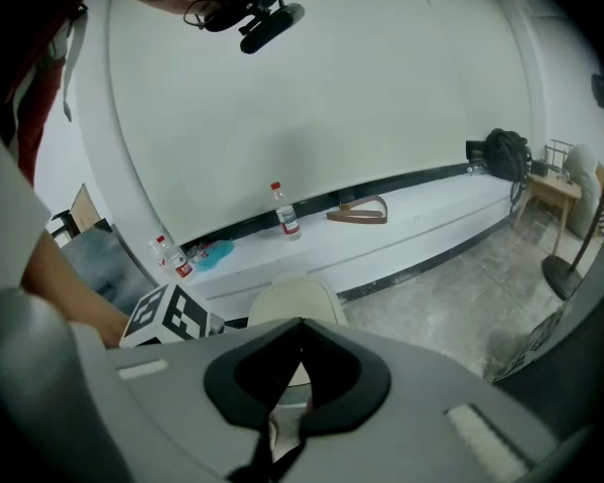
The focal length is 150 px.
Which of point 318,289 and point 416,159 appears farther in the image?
point 416,159

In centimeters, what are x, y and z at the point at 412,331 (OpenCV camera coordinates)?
(47.9, 38.6, 51.1)

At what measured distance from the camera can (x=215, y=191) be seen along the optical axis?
1.896ft

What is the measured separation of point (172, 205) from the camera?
576 mm

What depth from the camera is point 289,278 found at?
41.2 cm

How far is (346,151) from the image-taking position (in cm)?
55.8

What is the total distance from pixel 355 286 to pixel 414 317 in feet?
1.048

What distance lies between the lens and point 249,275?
54.5 centimetres

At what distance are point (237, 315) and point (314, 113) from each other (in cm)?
91.4

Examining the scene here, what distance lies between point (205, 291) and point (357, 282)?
0.666 m

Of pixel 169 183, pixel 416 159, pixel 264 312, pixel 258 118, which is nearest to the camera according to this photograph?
pixel 264 312

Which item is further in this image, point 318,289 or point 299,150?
point 299,150

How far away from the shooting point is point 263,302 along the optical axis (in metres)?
0.364

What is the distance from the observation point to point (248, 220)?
0.754 metres

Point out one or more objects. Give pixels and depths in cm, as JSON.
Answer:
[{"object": "ledge", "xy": [421, 217], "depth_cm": 51.6}]

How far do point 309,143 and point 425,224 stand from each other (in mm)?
577

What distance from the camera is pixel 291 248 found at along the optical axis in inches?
22.06

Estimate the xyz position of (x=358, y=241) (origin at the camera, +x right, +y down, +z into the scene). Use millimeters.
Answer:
(207, 0, 538)
